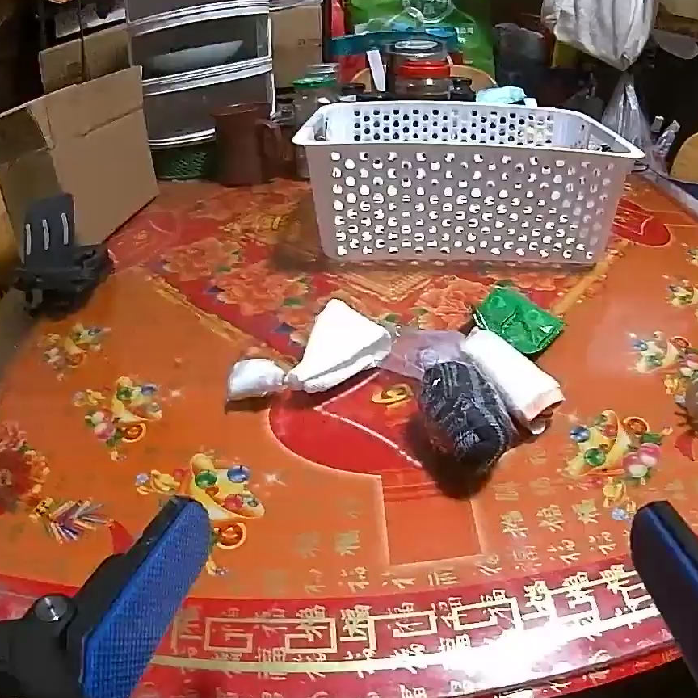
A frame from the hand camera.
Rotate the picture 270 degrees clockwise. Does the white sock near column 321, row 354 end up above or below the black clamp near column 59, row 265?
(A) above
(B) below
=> (A) above
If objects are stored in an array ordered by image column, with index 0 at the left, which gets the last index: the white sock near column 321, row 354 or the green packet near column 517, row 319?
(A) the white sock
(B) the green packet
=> (B) the green packet
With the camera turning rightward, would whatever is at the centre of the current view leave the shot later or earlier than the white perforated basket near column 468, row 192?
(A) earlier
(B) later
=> (A) earlier
